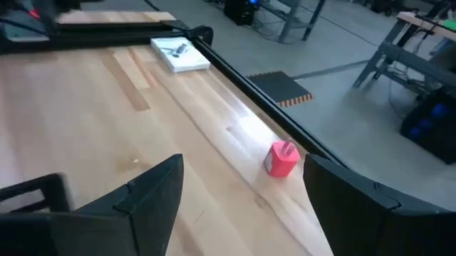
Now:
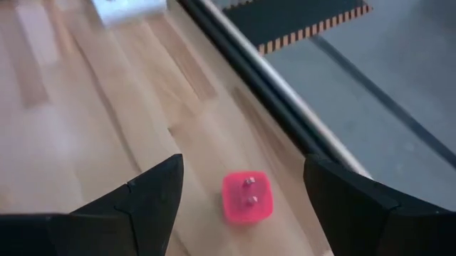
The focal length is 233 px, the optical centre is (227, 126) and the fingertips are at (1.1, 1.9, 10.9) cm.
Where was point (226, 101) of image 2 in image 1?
[256, 118]
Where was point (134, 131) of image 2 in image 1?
[206, 128]
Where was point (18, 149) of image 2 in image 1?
[137, 132]
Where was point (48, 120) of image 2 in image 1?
[152, 118]
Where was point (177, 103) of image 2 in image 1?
[227, 116]
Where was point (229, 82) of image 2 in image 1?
[255, 110]
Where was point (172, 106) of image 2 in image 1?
[225, 117]
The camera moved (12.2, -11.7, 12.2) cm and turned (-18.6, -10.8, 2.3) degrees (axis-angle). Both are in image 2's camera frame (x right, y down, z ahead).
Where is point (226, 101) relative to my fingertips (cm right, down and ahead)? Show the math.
Same point in image 1: (256, 118)
Lens distortion: small
Without the rotation = (256, 118) rotated by (18.6, 10.8, -2.3) degrees = (304, 34)
Shift in x = 304 - 226 = 78 px
Pixels from centre = 304 - 227 = 77 px
Depth = (focal length * move right - pixels from centre * move ahead) / shift = (233 * 12.2 - 77 * 12.2) / 78 = (2842.6 - 939.4) / 78 = 1903.2 / 78 = 24.4 cm
Right of the camera = (x - centre x) * depth / focal length = (226 - 227) * 24.4 / 233 = -0.1 cm
Down from the camera = (y - centre y) * depth / focal length = (101 - 126) * 24.4 / 233 = -2.6 cm
From the fingertips = (right, down, depth) - fingertips = (-0.1, -2.6, 24.4) - (1.1, 1.9, 10.9) = (-1.2, -4.5, 13.5) cm
If I closed now, would that point be between the fingertips? no
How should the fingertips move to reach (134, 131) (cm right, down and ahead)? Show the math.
Same point in image 1: (206, 128)
Lens distortion: small
Without the rotation = (206, 128) rotated by (18.6, 10.8, -2.3) degrees = (249, 50)
Shift in x = 249 - 134 = 115 px
Pixels from centre = 249 - 227 = 22 px
Depth = (focal length * move right - pixels from centre * move ahead) / shift = (233 * 12.2 - 22 * 12.2) / 115 = (2842.6 - 268.4) / 115 = 2574.2 / 115 = 22.4 cm
Right of the camera = (x - centre x) * depth / focal length = (134 - 227) * 22.4 / 233 = -8.9 cm
Down from the camera = (y - centre y) * depth / focal length = (131 - 126) * 22.4 / 233 = 0.5 cm
From the fingertips = (right, down, depth) - fingertips = (-8.9, 0.5, 22.4) - (1.1, 1.9, 10.9) = (-10.0, -1.4, 11.5) cm
If I closed now, would that point be between the fingertips? no
